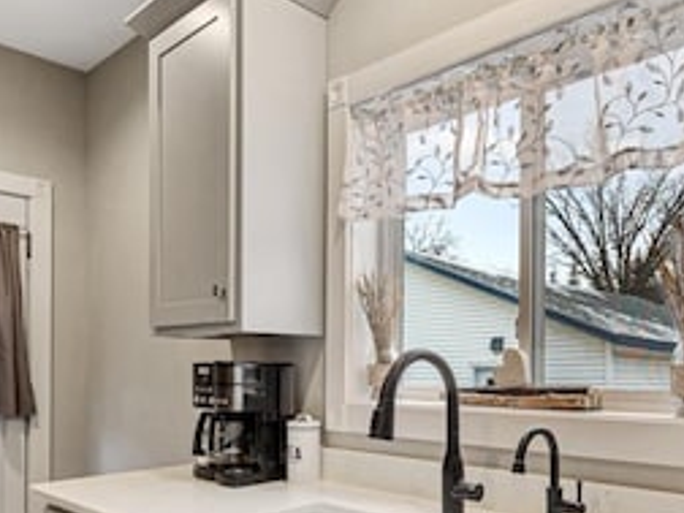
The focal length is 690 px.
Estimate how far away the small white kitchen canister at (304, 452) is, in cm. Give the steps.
Opposite edges: (303, 413), (303, 483)
Real size ≈ 20.9 cm
Apparent size = 483 - 413 = 70 px
Depth = focal length * real size / apparent size = 690 * 20.9 / 70 = 206.0 cm
